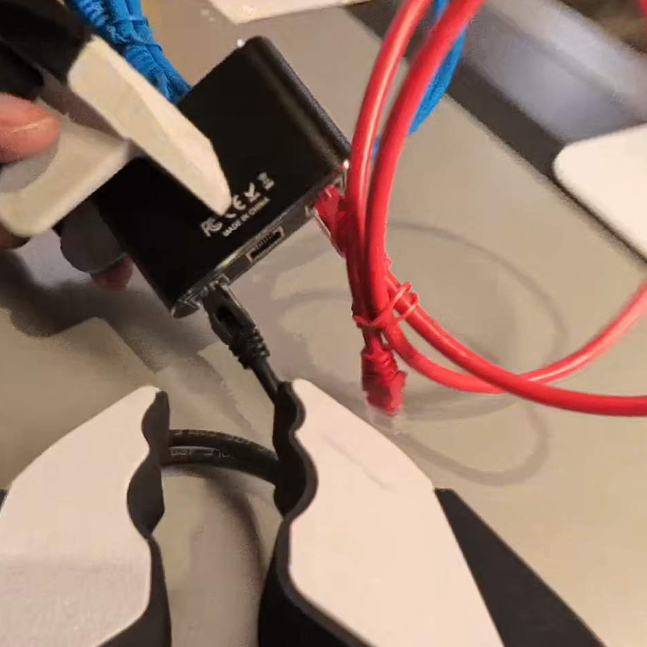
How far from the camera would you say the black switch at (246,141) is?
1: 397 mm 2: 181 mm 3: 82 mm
2
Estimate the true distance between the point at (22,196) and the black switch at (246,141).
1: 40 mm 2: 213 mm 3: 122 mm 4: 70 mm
4
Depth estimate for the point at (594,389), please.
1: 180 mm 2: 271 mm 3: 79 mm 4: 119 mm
2
